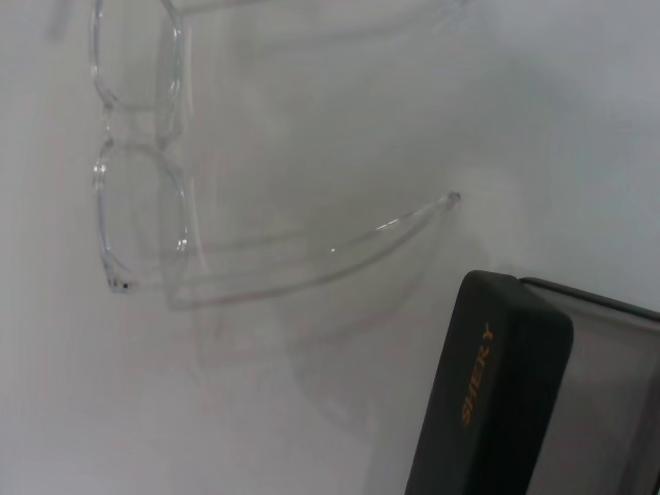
The estimated depth of pixel <131, 258> from the camera is thirty-three centimetres.
Of the two, the lid seen at <495, 392> and pixel <431, 95>, the farther is pixel <431, 95>.
The z-distance from the camera to pixel <424, 414> is twenty-six centimetres.
The straight-line distance between pixel <131, 258> and pixel <183, 431> is nine centimetres.
Pixel <132, 481> and pixel <480, 337> differ in depth, and the closer of them is pixel <480, 337>.
From the lens, pixel <183, 431> is about thirty-two centimetres away.
The lid seen at <495, 392> and pixel <132, 481> are twenty-three centimetres apart.
